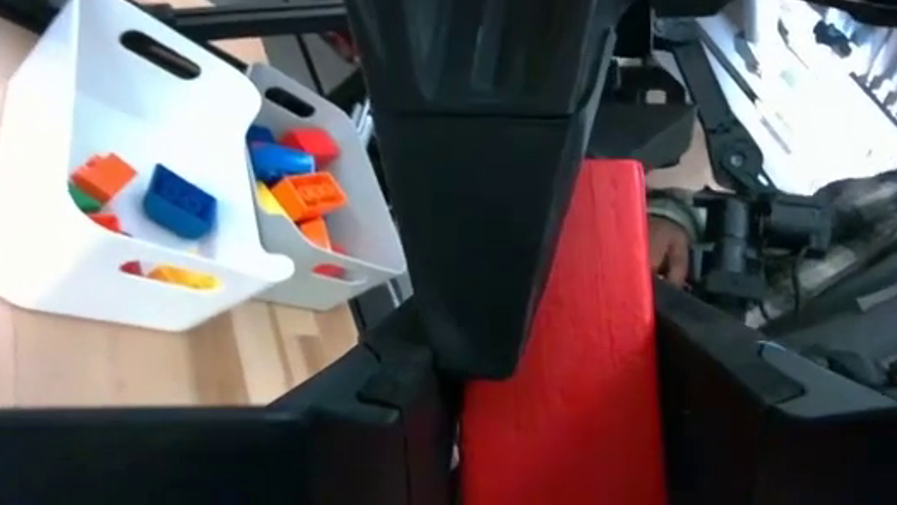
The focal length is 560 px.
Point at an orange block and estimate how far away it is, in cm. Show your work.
Position in the image: (101, 177)
Edges: (85, 191), (121, 159)
Size in pixels = √((121 - 85)² + (191 - 159)²) = 48 px
Physical size ≈ 3.0 cm
Depth = focal length × physical size / size in pixels = 560 × 3.0 / 48 = 35.0 cm
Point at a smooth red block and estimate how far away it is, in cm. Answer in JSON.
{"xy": [562, 435], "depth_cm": 8.0}
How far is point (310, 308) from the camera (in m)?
0.477
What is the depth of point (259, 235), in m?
0.383
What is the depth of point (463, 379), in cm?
7.9
